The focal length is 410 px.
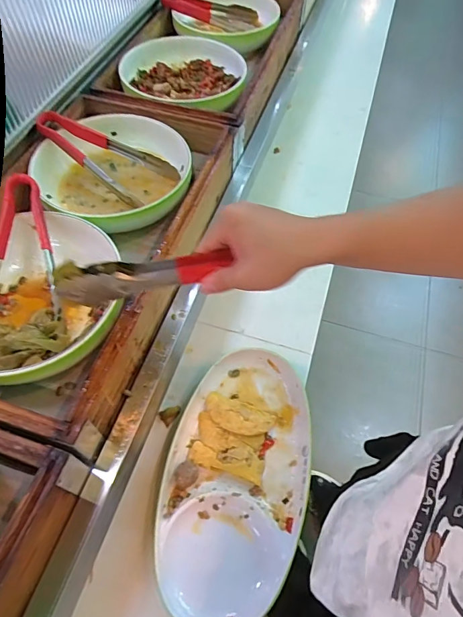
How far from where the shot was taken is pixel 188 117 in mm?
690

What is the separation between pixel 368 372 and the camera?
1.50m

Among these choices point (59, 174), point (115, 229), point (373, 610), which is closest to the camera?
point (373, 610)

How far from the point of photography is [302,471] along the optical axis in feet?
1.85

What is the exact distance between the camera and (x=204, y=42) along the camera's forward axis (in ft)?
2.69

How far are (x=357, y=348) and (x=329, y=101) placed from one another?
0.85 m

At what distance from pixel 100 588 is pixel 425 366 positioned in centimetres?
132.5

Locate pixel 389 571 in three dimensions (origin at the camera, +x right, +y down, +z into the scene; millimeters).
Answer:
(120, 200, 307)

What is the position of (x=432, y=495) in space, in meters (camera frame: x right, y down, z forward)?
(0.156, 0.145, 0.314)

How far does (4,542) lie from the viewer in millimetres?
352

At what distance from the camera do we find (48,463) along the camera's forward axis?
0.39 m

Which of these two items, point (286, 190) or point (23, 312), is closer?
point (23, 312)

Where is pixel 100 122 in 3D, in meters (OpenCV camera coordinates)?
(-0.224, -0.318, 0.693)

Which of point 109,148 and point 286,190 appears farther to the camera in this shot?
point 286,190

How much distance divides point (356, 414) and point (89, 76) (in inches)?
49.23

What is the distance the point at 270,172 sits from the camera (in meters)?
0.88

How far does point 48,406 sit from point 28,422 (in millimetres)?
73

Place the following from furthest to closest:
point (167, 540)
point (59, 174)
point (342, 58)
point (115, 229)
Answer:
1. point (342, 58)
2. point (59, 174)
3. point (115, 229)
4. point (167, 540)

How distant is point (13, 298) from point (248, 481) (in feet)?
1.34

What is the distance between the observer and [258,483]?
561 millimetres

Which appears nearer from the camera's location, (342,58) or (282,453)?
(282,453)

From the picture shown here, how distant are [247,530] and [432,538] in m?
0.31

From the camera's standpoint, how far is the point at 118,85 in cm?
74.8
